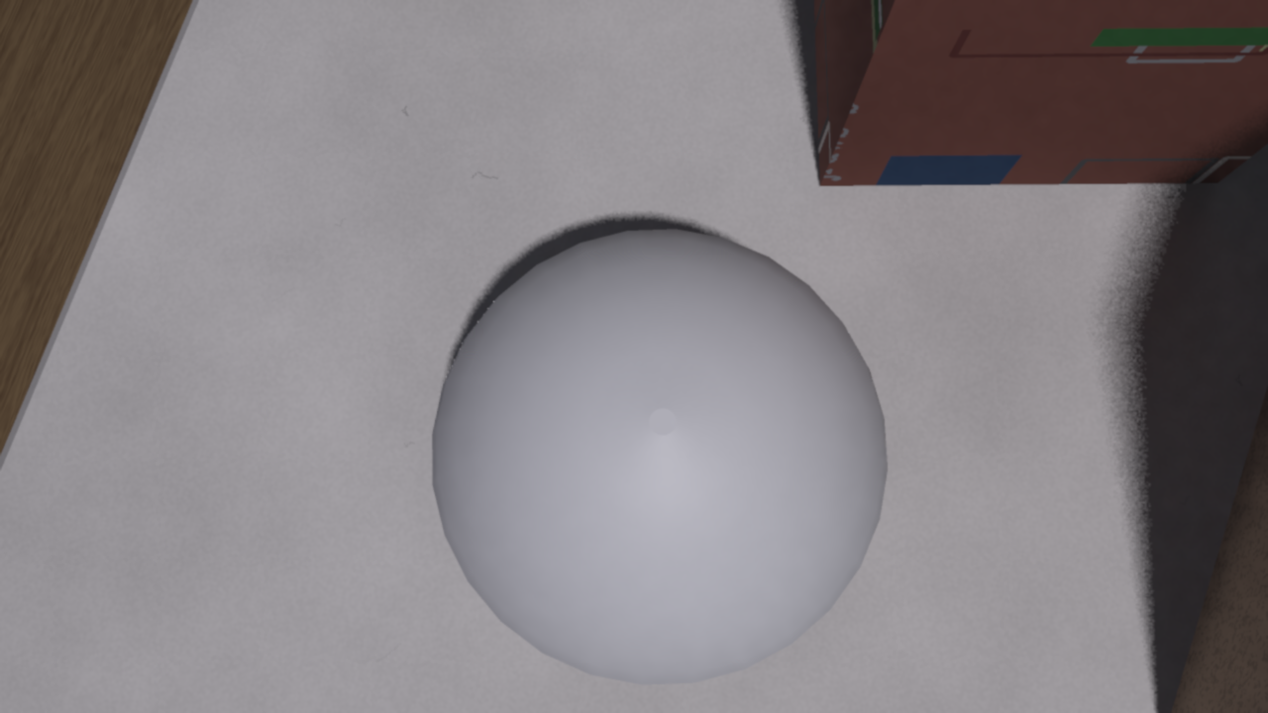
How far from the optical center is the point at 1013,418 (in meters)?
0.250

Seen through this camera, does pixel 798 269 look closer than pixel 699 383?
No

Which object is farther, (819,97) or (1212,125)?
(819,97)

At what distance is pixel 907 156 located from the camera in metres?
0.242

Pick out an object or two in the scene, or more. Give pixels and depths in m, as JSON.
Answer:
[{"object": "ball", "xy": [659, 457], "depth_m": 0.182}]

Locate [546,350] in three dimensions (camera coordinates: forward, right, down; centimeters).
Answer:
(19.0, -1.1, -0.1)

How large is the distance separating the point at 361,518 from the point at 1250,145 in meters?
0.160

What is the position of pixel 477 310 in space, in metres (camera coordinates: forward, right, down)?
(0.254, -0.027, -0.008)

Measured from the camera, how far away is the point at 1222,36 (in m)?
0.194

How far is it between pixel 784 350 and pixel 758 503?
0.068 feet

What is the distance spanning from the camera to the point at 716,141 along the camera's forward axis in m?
0.260

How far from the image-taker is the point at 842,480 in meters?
0.192

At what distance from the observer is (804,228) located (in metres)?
0.257

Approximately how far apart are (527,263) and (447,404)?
2.27 inches

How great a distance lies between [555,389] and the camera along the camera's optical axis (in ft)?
0.613

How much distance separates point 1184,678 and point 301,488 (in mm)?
151

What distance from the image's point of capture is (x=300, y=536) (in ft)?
0.809

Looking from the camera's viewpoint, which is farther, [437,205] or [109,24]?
[109,24]
